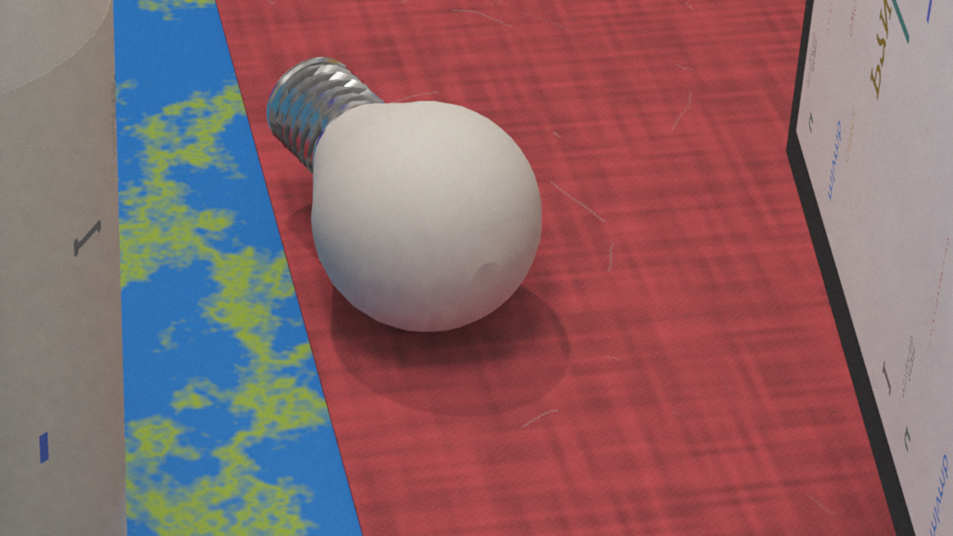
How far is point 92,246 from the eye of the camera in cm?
54.3

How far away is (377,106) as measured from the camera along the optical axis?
0.704 metres

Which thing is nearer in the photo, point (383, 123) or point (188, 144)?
point (383, 123)

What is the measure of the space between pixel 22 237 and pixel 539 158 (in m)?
0.269

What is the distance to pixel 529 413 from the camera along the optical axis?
684 millimetres

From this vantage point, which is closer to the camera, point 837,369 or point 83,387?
point 83,387

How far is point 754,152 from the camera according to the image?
0.779 meters

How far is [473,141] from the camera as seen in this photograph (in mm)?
680

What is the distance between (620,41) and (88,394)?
300 millimetres

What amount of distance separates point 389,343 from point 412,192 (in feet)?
0.157

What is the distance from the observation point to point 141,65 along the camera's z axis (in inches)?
31.52

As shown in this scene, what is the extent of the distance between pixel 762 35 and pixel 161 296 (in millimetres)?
208

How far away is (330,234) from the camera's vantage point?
68.3cm

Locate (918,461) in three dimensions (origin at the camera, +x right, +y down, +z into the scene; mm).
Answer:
(75, 33, 497)

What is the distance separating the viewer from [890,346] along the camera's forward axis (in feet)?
1.698

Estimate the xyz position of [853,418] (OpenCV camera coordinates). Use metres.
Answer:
(0.089, 0.036, 0.688)

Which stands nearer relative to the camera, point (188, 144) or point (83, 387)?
point (83, 387)

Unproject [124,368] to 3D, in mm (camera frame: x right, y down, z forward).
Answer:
(-84, 24, 692)

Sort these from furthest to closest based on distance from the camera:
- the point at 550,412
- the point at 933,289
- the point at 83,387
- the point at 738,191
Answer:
the point at 738,191 > the point at 550,412 > the point at 83,387 > the point at 933,289

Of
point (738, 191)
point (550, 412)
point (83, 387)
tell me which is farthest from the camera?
point (738, 191)

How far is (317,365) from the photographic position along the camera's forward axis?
2.278ft

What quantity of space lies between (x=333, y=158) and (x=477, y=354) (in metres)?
0.059
